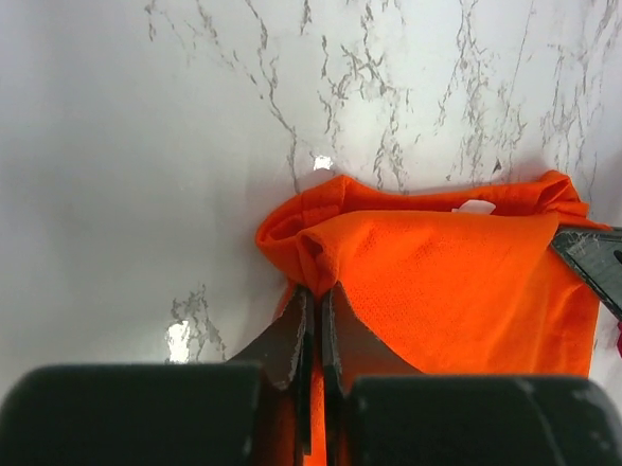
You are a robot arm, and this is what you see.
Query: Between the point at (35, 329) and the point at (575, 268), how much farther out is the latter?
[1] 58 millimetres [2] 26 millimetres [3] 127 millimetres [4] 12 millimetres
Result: 3
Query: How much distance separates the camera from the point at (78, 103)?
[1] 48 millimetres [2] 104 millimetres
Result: 2
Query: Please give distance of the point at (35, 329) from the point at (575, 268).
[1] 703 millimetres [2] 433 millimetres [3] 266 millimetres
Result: 3
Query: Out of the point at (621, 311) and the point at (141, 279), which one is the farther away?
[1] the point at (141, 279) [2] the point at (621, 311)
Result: 2
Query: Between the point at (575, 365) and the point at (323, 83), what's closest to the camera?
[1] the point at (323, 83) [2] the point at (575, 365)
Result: 1
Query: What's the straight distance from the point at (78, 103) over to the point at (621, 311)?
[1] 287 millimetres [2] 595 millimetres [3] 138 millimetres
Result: 1
